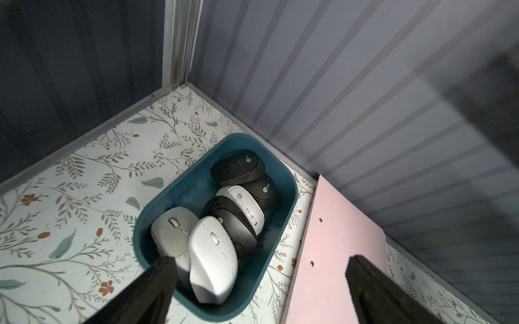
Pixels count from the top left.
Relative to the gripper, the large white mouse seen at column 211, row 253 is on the left.
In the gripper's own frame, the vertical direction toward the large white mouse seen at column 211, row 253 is down.
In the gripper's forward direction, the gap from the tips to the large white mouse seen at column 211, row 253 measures 0.090 meters.
